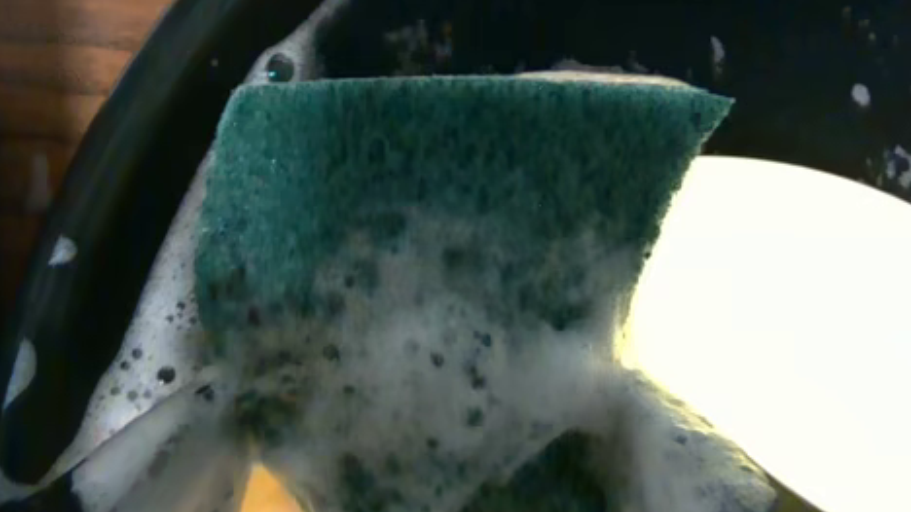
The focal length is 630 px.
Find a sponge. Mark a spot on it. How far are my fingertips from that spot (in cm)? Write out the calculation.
Where the fingertips would meet: at (419, 408), depth ≈ 9.5 cm
Sponge: at (435, 209), depth ≈ 9.5 cm
Ahead = object depth − fingertip depth = 9.5 − 9.5 = 0.0 cm
Right of the fingertips ≈ 0.2 cm
Down from the fingertips ≈ -3.0 cm
Straight-line distance = √(ahead² + right² + down²) = √(0.0² + 0.2² + (-3.0)²) = 3.0 cm
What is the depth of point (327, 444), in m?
0.095
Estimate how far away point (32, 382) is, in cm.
10.4
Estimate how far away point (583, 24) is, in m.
0.137
